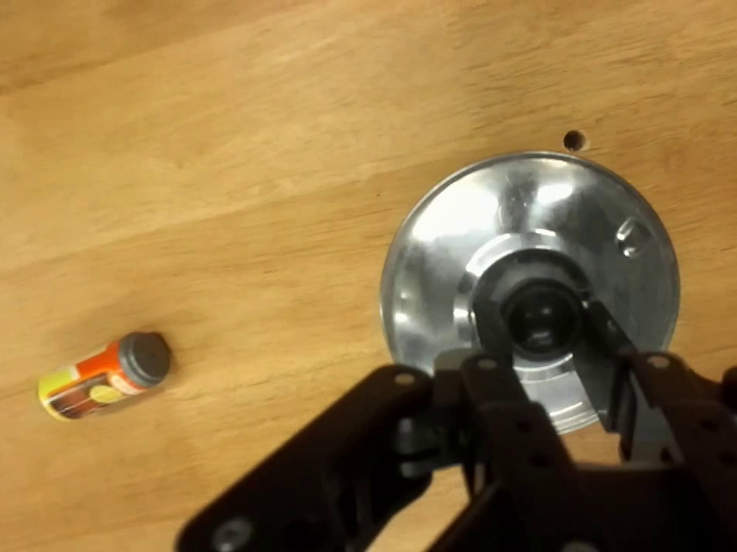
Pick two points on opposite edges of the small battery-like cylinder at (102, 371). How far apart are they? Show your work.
Real size ≈ 2.5 cm
Endpoints: (94, 353), (117, 401)
Size in the image = √((117 - 94)² + (401 - 353)²) = 53 px
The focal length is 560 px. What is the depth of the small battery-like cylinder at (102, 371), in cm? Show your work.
Distance from the camera = focal length × real size / size in the image = 560 × 2.5 / 53 = 26.4 cm
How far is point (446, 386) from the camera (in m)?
0.126
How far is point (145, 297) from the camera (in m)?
0.282
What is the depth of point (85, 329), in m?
0.289
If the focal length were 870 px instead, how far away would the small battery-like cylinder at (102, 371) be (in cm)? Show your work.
Distance from the camera = focal length × real size / size in the image = 870 × 2.5 / 53 = 41.0 cm
